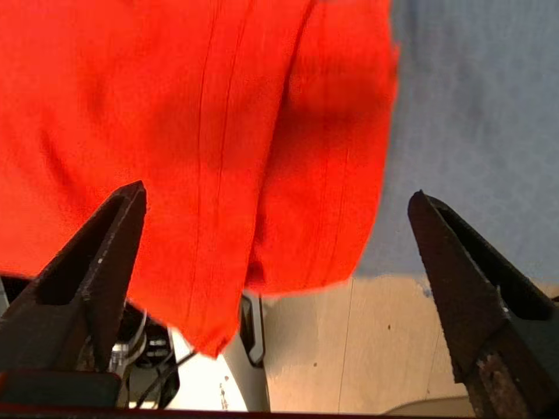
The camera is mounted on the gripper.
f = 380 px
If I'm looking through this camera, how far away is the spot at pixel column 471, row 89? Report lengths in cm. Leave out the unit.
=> 13.9
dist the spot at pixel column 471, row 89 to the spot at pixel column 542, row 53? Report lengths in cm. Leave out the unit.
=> 2.3
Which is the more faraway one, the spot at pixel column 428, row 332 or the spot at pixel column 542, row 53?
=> spot at pixel column 428, row 332
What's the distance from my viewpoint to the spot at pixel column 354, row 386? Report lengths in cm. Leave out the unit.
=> 94.8
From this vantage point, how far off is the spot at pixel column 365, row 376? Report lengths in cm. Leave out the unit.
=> 93.6
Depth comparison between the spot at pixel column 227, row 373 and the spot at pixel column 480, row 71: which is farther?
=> spot at pixel column 227, row 373
